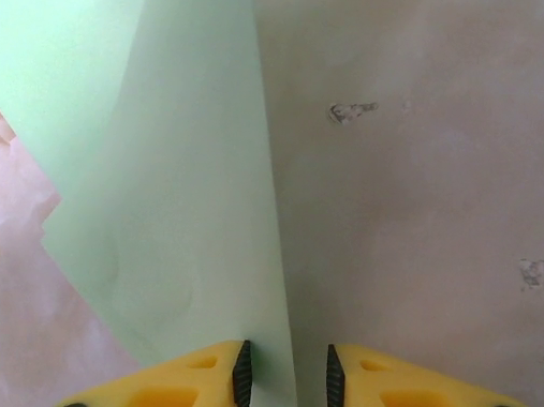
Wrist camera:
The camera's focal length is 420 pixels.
With pixel (407, 62) as zero, what's the depth of pixel (127, 93)? Roughly is fine. Answer: 0.03 meters
At what distance from the camera does pixel (534, 353) appear? Roughly is fine. Answer: 0.08 meters
Along the viewing direction, how far away is pixel (461, 62)? Roughly is fine. Answer: 0.09 meters
Pixel (252, 53) is how far from the camera? Roughly is fine. Answer: 0.11 meters
What's the depth to pixel (61, 134)? Roughly is fine. Answer: 0.14 meters
Give me the range from the camera to pixel (63, 215). Roughly is fine. Answer: 0.15 meters
